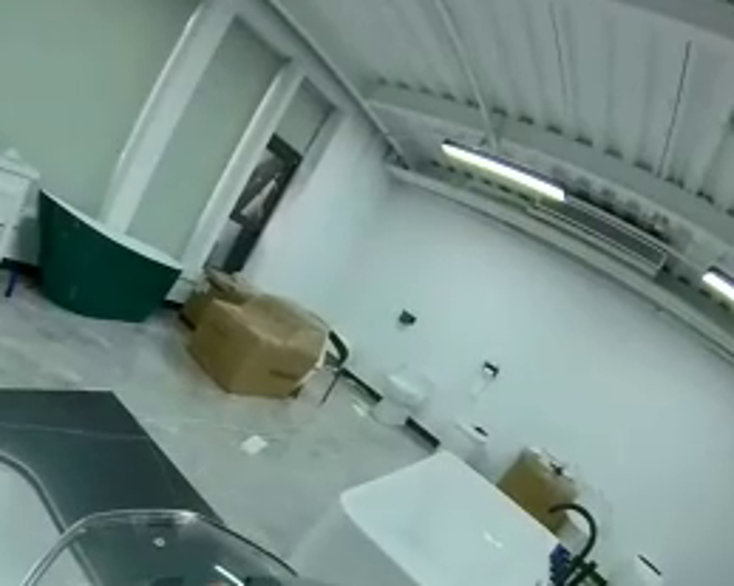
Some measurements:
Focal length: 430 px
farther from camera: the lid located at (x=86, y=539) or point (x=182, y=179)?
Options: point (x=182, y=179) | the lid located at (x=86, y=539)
point (x=182, y=179)
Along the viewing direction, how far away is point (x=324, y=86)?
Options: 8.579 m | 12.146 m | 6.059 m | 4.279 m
4.279 m
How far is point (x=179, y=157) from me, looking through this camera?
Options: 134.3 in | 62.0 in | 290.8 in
134.3 in
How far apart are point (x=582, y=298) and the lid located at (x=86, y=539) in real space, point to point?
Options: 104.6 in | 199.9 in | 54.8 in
199.9 in
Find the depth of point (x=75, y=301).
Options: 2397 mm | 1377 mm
2397 mm
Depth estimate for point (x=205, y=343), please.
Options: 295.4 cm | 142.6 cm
295.4 cm
